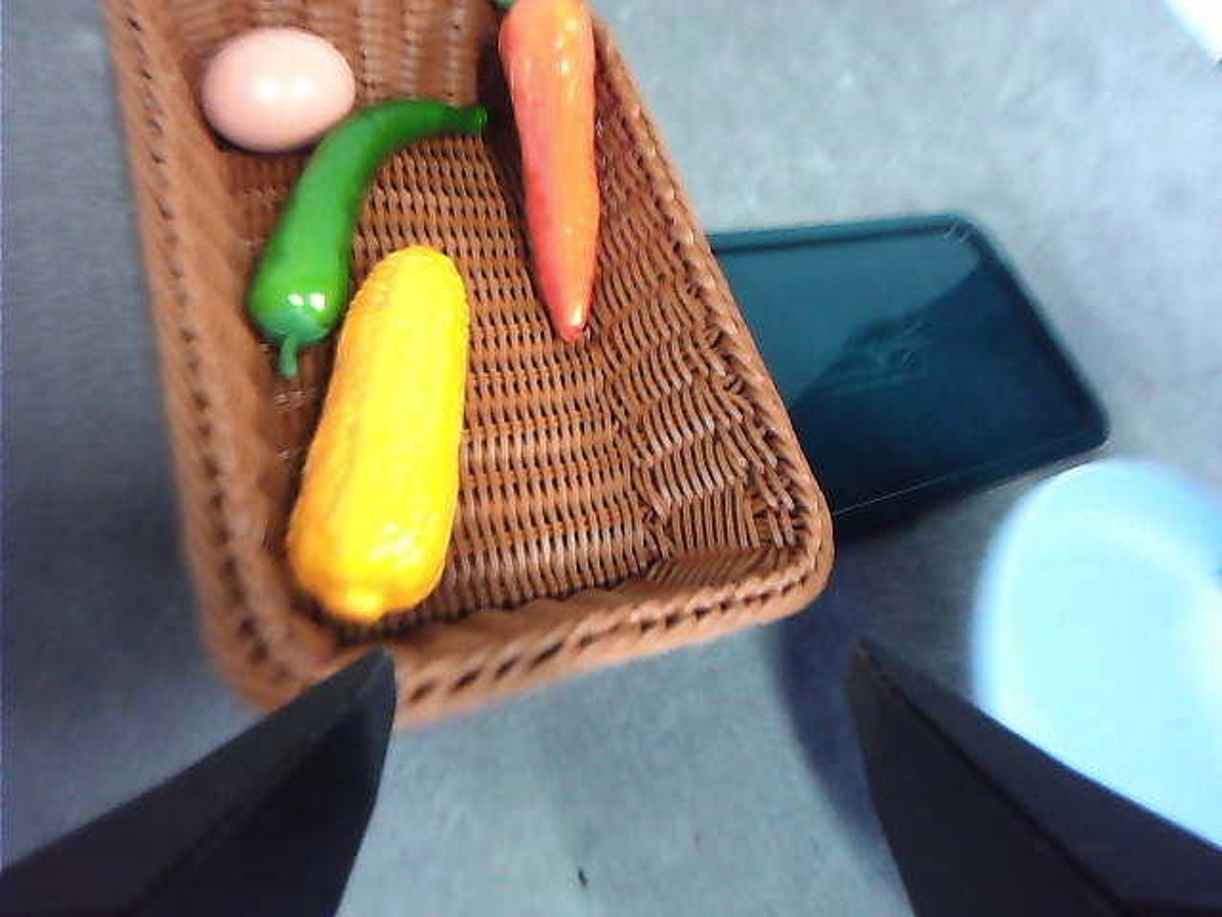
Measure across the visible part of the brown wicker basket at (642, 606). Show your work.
True size ≈ 19.7 cm
Edges: (163, 377), (728, 291)
Size in pixels = √((728 - 163)² + (377 - 291)²) = 572 px
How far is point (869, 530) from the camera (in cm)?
39.0
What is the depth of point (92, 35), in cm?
35.7
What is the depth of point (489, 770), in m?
0.283
